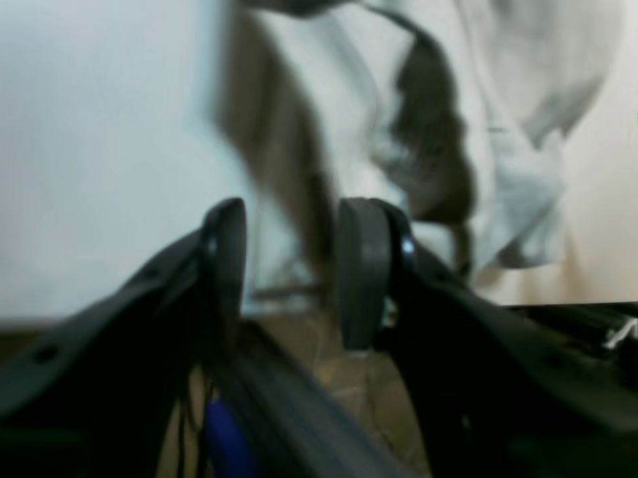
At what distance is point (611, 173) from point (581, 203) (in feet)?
0.16

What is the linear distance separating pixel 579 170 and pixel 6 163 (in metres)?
0.35

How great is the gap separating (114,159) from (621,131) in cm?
38.0

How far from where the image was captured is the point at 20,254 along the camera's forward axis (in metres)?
0.11

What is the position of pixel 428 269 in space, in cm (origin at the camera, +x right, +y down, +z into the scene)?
(2.5, 0.7, 8.5)

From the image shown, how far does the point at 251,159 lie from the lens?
0.15m

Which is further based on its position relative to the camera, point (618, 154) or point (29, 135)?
point (618, 154)

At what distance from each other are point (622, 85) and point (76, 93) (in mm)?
380

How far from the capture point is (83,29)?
0.11 m

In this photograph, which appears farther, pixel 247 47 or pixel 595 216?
pixel 595 216

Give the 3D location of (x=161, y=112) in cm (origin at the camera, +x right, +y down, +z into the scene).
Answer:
(-5.7, -4.6, 12.7)

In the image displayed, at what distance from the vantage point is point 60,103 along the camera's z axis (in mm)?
112

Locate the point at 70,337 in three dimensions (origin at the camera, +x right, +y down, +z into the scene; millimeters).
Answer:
(-42, 17, 58)

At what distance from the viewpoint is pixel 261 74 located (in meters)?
0.14

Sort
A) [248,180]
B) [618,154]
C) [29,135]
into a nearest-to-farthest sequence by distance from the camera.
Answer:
1. [29,135]
2. [248,180]
3. [618,154]

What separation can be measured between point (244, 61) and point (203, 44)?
0.63 inches

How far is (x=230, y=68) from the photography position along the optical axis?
5.35 inches

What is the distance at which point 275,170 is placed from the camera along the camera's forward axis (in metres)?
0.15

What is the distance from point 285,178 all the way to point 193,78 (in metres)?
0.05

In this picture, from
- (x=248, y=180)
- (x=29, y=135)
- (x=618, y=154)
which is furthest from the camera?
(x=618, y=154)

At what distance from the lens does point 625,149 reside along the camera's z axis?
322 millimetres

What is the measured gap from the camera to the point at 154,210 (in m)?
0.13

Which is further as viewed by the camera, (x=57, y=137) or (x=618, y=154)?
(x=618, y=154)
